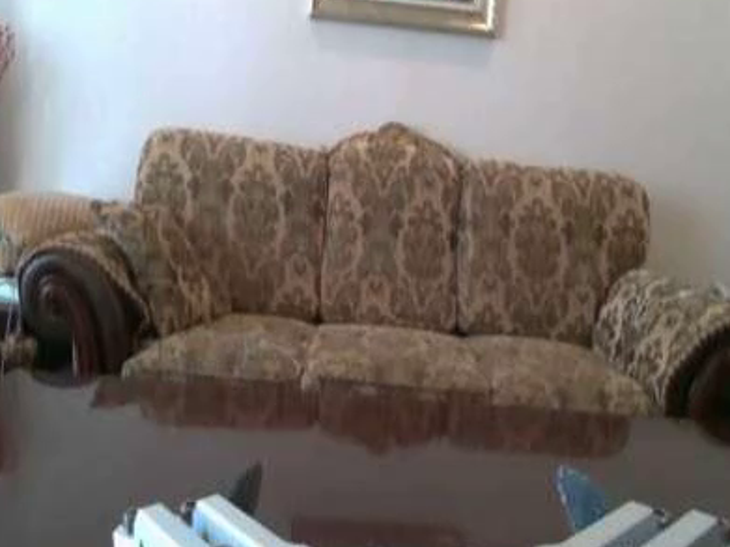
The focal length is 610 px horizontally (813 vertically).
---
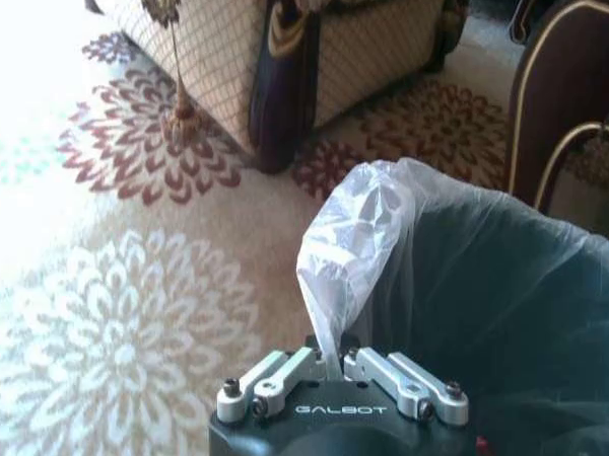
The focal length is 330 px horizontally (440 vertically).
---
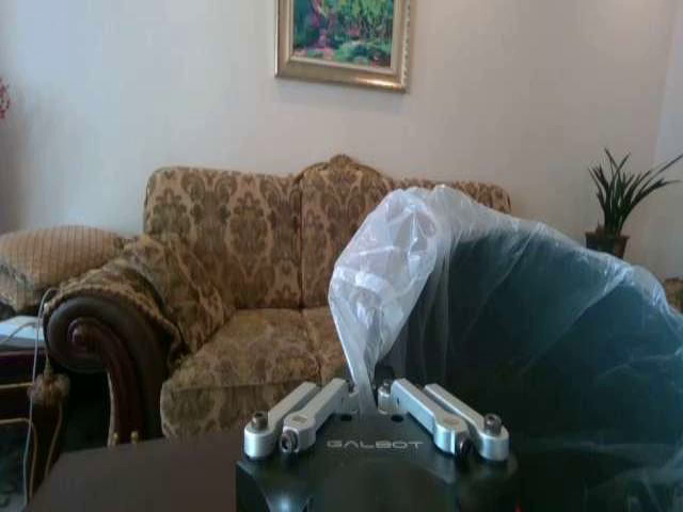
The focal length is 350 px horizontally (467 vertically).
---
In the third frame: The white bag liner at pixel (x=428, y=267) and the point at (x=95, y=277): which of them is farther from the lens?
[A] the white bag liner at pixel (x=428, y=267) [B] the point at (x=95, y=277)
[B] the point at (x=95, y=277)
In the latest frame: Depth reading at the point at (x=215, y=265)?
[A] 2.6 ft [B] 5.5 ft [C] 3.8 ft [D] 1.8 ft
[B] 5.5 ft
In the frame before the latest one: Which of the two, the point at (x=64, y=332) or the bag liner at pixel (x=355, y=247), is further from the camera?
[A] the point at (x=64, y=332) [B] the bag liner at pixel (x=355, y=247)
[A] the point at (x=64, y=332)
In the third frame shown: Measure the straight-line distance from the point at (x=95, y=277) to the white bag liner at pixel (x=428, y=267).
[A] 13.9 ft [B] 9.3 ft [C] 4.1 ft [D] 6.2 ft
[C] 4.1 ft
